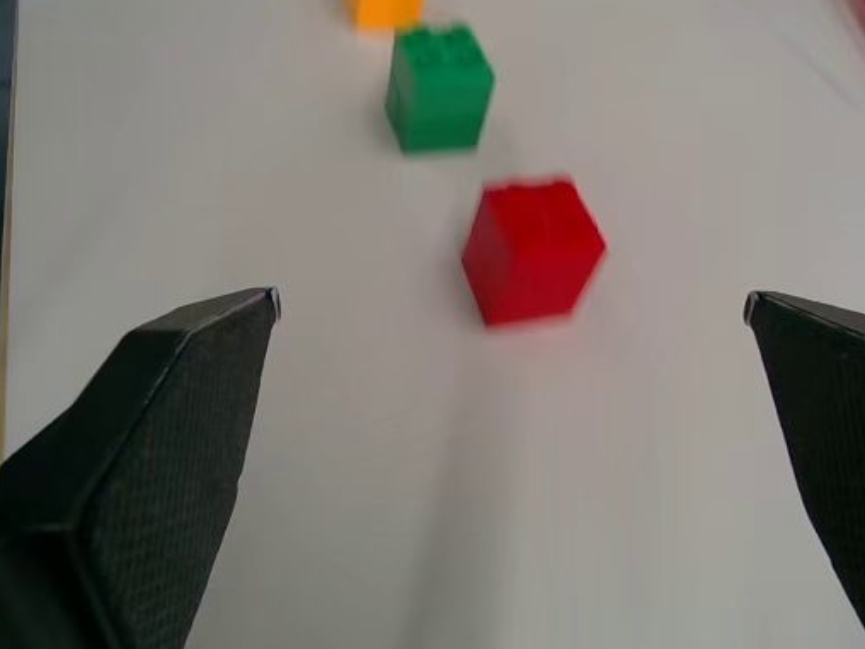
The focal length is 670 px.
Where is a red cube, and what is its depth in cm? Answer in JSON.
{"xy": [537, 246], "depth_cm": 19.3}
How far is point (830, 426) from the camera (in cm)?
7.8
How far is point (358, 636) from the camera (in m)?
0.151
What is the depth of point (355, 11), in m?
0.304
